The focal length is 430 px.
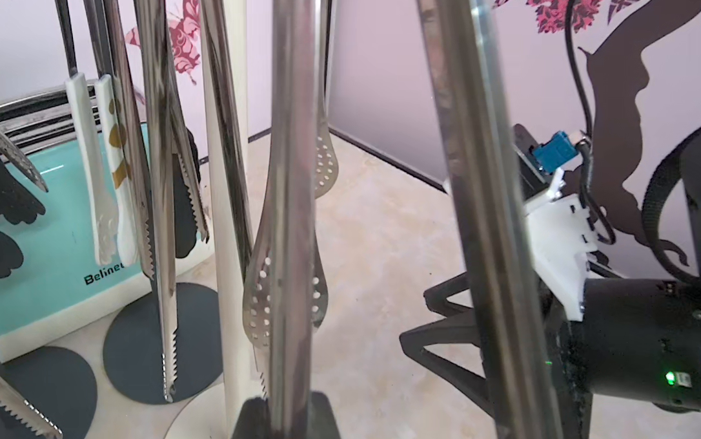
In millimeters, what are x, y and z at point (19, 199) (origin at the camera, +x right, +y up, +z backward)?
(-243, 13, -281)

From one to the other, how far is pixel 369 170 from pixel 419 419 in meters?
0.39

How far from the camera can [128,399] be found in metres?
0.39

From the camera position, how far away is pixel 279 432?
74 millimetres

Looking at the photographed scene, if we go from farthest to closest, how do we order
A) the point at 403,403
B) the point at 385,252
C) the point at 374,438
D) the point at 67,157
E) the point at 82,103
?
the point at 385,252
the point at 403,403
the point at 374,438
the point at 67,157
the point at 82,103

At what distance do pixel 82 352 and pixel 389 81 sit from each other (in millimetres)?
615

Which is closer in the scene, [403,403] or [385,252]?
[403,403]

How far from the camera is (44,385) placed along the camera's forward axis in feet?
1.25

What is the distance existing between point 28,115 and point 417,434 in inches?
18.72

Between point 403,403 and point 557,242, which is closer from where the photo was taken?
point 557,242

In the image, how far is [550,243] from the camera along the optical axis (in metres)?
0.24

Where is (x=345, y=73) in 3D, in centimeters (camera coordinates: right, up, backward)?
(-1.5, 26.8, -82.9)

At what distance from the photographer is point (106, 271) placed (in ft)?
1.38

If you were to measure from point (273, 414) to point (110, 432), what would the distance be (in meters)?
0.39

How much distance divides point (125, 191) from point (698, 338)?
311 mm

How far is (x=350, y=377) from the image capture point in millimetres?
453

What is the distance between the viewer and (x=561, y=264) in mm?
247

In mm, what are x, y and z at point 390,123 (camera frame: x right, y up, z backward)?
(69, 169, -815)

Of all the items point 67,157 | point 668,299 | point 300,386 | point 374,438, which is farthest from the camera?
point 374,438

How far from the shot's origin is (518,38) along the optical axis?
2.077 feet

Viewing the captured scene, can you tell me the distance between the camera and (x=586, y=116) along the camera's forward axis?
62.6 cm

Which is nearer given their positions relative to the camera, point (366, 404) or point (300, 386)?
point (300, 386)

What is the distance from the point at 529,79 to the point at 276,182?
2.180ft
